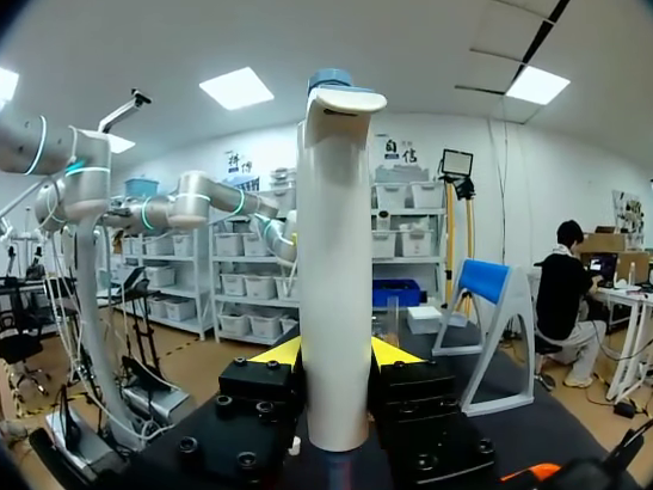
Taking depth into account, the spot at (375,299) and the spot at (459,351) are 1492 mm apart.
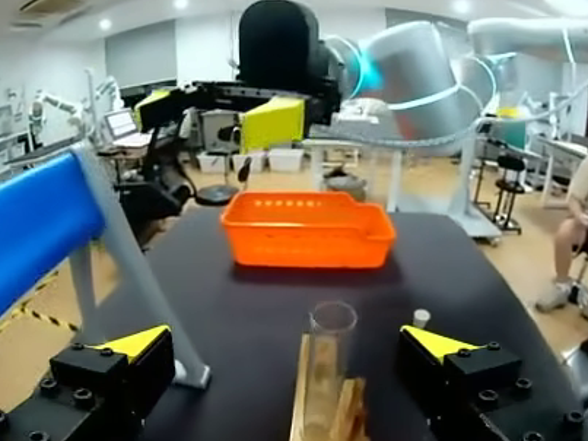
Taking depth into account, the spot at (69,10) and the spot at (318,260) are 4818 mm apart.
